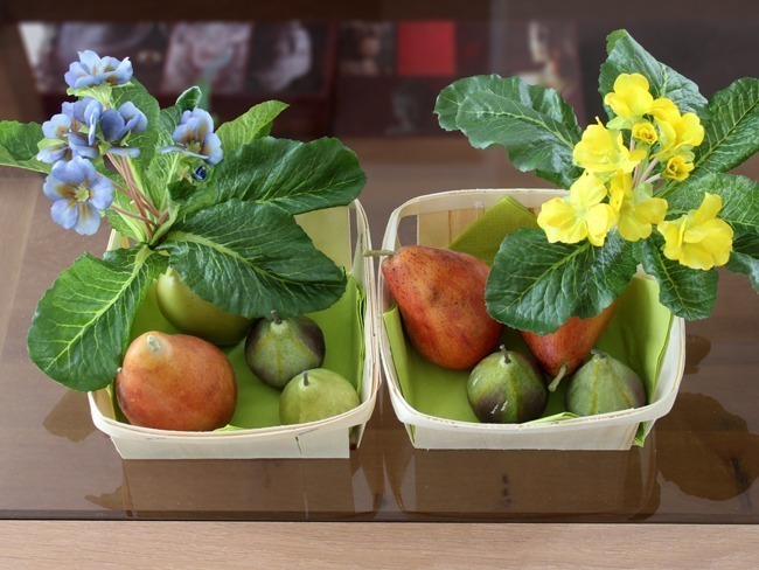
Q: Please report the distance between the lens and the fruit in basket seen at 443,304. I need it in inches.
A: 41.7 in.
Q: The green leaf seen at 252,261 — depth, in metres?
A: 1.038 m.
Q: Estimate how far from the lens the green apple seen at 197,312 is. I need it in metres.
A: 1.074 m.
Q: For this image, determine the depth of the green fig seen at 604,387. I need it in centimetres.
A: 103.1 cm.
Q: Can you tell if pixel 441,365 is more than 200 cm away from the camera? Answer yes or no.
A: No.
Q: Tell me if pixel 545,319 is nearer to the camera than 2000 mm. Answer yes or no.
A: Yes.
